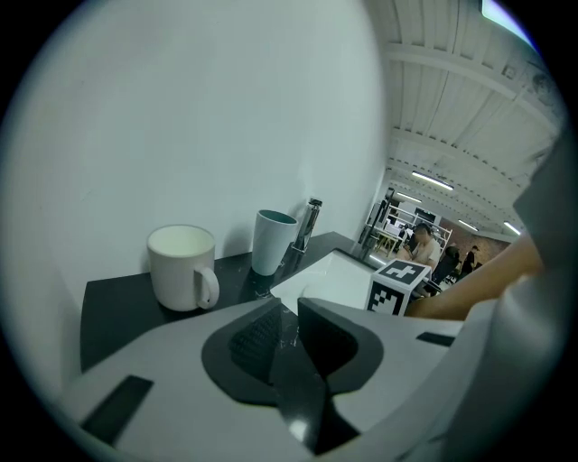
<question>Now find how far point x=240, y=292 is from point x=276, y=262.
a) 202 mm
b) 352 mm
c) 66 mm
d) 116 mm</question>
<answer>d)</answer>
<question>Is point x=179, y=314 less than 400 mm from the camera?
a) No
b) Yes</question>
<answer>b)</answer>
<question>Is point x=240, y=292 in excess of 550 mm from the lens?
a) No
b) Yes</question>
<answer>a)</answer>
<question>How far is point x=276, y=262 from where the picture was taken?
a) 243 mm
b) 344 mm
c) 487 mm
d) 689 mm</question>
<answer>b)</answer>
